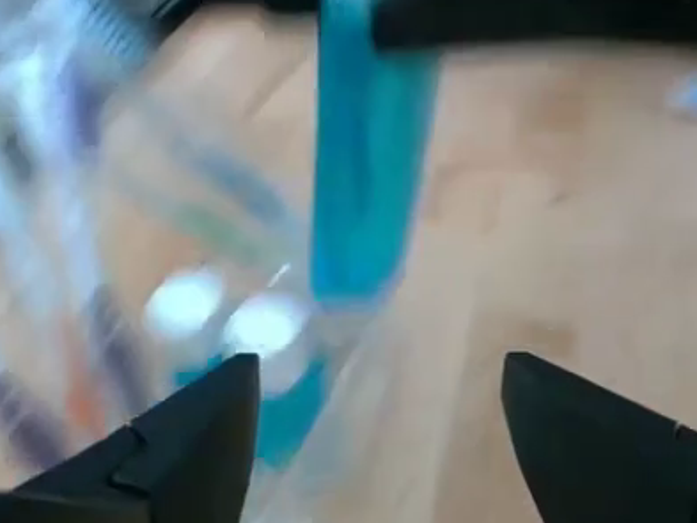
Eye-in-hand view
viewer distance to the spot at pixel (634, 300) = 292mm
camera proximity the spot at pixel (566, 520) vs the spot at pixel (548, 202) = the spot at pixel (566, 520)
Euclidean distance the spot at pixel (566, 520) to the spot at pixel (634, 300) = 236mm
estimated depth of the spot at pixel (516, 405) = 100mm
the spot at pixel (139, 513) z-depth = 55mm
the spot at pixel (328, 172) distance from viewpoint = 114mm
